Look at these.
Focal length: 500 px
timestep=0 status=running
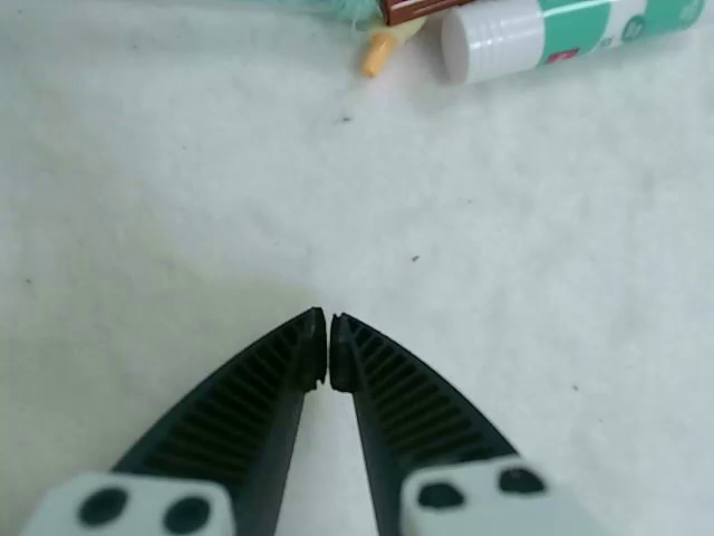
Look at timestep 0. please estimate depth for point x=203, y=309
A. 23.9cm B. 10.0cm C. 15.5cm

C.

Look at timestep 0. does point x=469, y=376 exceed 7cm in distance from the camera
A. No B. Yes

B.

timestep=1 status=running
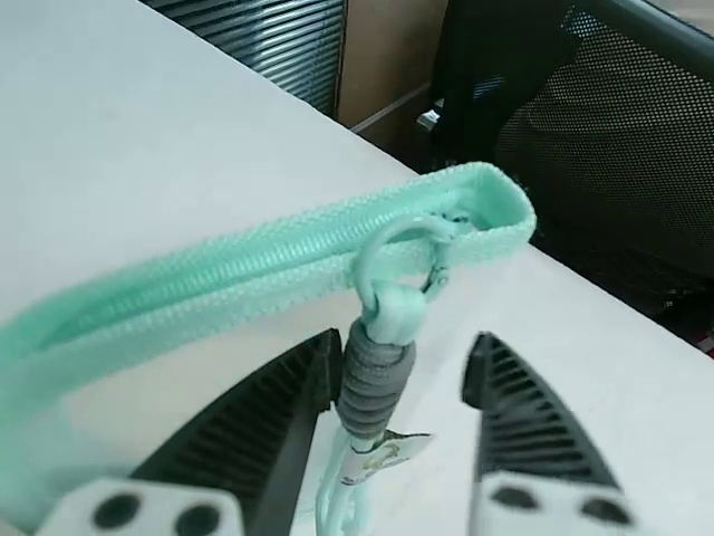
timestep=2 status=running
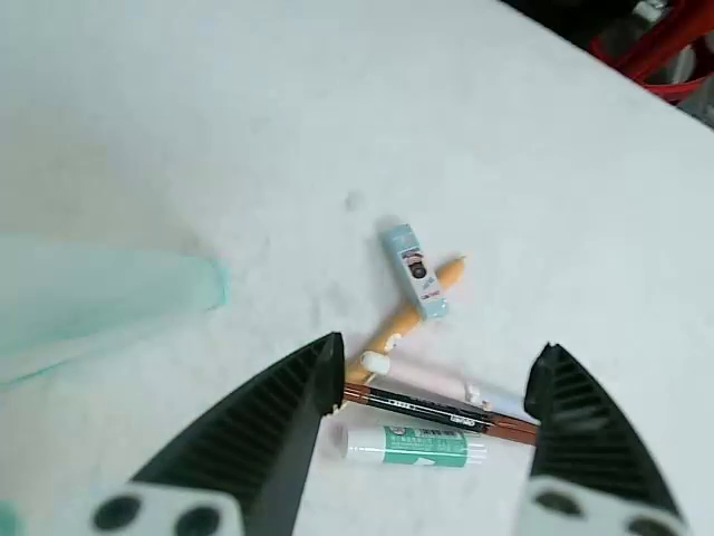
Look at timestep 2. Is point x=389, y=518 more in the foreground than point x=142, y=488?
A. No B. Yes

A.

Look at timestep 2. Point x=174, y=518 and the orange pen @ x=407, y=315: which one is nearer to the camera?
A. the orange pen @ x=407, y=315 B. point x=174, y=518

B.

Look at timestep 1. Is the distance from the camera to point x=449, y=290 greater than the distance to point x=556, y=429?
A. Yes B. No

A.

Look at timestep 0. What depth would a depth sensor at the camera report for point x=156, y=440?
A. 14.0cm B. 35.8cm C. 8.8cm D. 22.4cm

C.

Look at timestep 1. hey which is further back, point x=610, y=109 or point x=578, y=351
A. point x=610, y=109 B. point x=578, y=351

A.

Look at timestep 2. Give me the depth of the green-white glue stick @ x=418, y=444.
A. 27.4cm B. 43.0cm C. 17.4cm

A.

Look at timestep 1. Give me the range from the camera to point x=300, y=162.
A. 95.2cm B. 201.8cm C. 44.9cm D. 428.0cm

C.

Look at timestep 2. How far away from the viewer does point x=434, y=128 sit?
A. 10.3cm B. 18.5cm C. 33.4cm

C.

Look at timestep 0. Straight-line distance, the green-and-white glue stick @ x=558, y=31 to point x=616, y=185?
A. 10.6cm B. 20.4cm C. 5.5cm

C.

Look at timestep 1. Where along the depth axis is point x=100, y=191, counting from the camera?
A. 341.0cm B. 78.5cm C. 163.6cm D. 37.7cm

D.

